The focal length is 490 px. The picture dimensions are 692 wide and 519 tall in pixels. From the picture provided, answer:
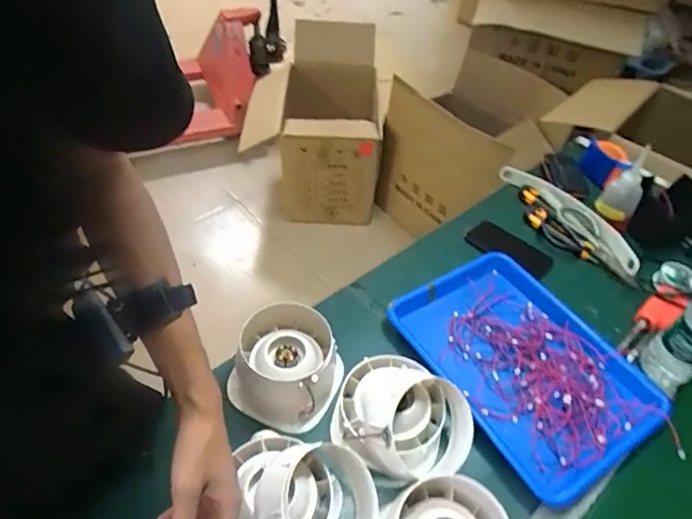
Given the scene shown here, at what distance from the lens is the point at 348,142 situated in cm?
167.1

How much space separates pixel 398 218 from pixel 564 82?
0.768 meters

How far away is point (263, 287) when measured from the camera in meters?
1.864

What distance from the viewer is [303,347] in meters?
0.625

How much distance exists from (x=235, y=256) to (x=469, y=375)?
1.411 metres

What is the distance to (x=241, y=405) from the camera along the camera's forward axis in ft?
2.027

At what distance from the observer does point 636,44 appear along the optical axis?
1494 millimetres

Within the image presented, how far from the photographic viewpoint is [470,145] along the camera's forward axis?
145.2 cm

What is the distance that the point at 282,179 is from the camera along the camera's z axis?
1.860m

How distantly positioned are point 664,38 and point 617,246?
2.108m

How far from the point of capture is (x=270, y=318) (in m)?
0.633

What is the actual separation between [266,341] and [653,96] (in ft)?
4.201

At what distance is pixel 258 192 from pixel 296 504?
1571mm

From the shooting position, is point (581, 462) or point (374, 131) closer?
point (581, 462)

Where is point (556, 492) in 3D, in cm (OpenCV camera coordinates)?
(24.1, 26.7, 55.7)

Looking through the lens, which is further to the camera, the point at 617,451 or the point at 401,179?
the point at 401,179

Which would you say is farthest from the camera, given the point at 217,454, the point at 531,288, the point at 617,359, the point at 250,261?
the point at 250,261

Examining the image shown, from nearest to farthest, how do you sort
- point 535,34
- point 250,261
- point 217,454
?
point 217,454 < point 535,34 < point 250,261

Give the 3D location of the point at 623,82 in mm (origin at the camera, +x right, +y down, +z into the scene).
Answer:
(750, -478, 1326)

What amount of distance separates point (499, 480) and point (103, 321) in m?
0.505

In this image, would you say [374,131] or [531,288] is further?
[374,131]

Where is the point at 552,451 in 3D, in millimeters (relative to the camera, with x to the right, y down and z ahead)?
(259, 241, 610)

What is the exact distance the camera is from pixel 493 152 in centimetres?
140.7
